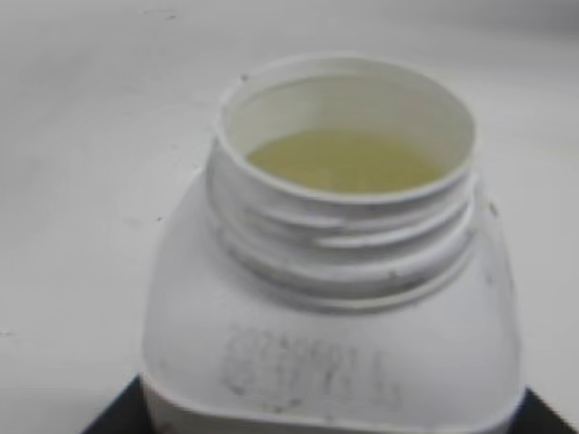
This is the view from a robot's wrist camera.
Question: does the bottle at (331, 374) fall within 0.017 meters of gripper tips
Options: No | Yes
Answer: No

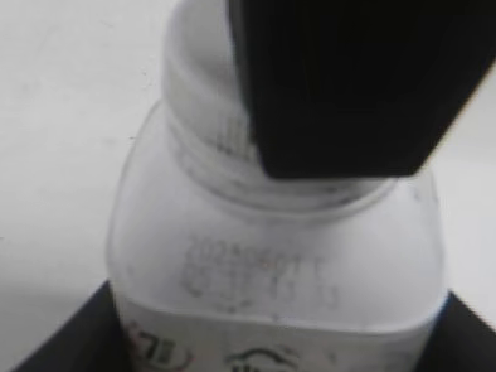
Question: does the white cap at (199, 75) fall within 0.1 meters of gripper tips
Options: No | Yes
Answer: Yes

